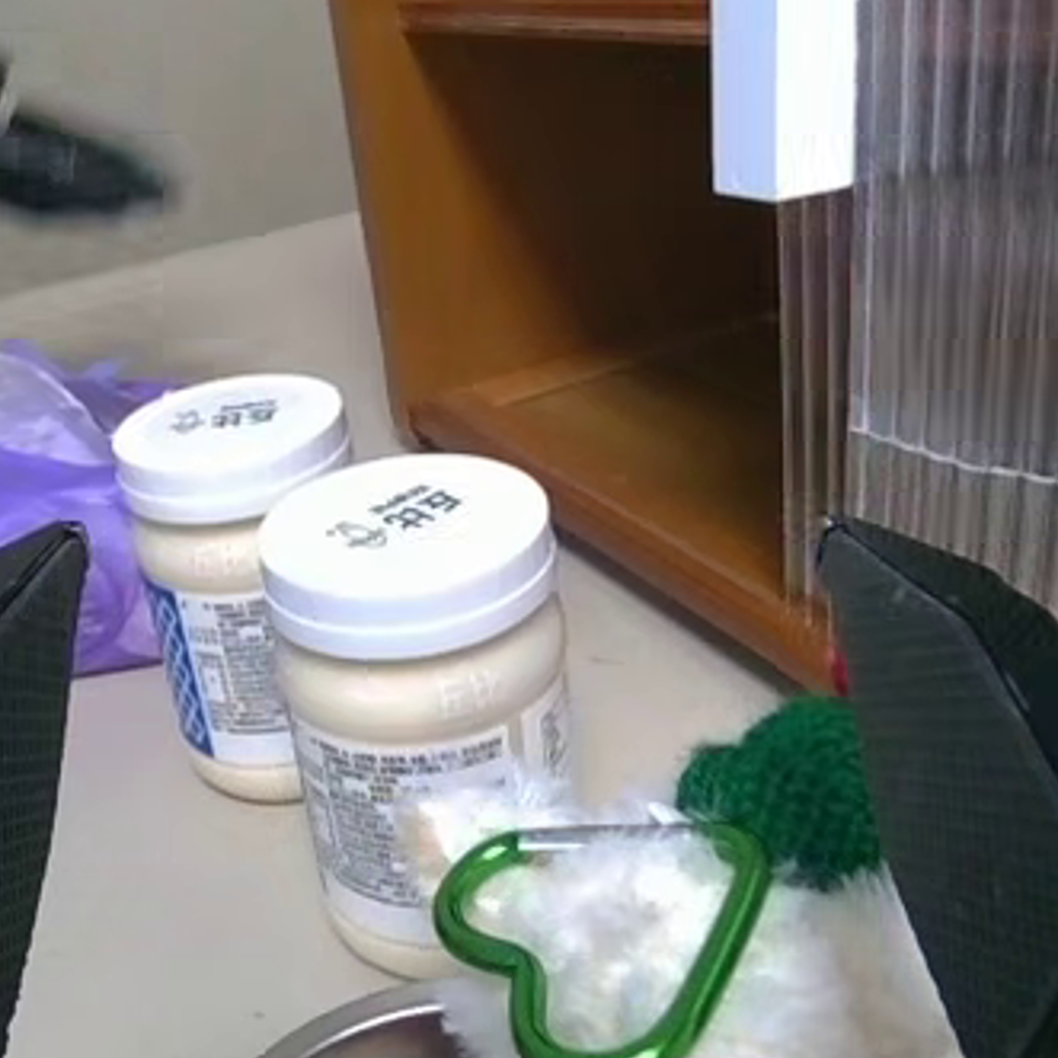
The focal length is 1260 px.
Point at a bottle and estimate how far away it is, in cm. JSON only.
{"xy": [413, 564], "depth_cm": 22.9}
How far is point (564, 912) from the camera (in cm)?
15.6
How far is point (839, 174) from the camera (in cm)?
24.6
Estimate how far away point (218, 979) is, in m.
0.275
